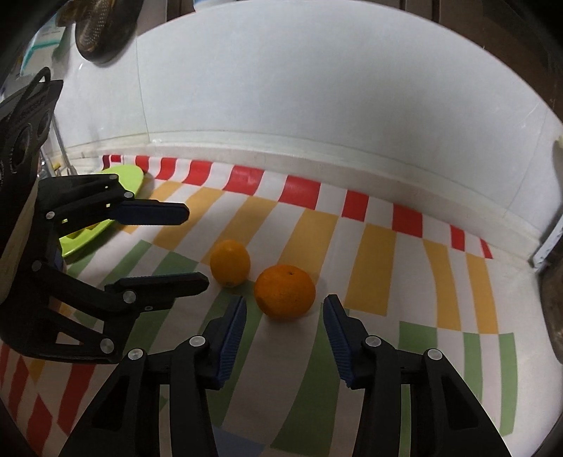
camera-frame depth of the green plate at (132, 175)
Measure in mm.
The green plate at (132, 175) sits about 264 mm away.
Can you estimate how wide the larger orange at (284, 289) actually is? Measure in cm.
3.9 cm, roughly.
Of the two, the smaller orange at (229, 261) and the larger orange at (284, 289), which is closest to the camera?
Looks like the larger orange.
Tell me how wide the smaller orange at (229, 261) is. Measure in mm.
roughly 32 mm
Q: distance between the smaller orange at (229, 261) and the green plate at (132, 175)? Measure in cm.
Somewhere around 25.4 cm.
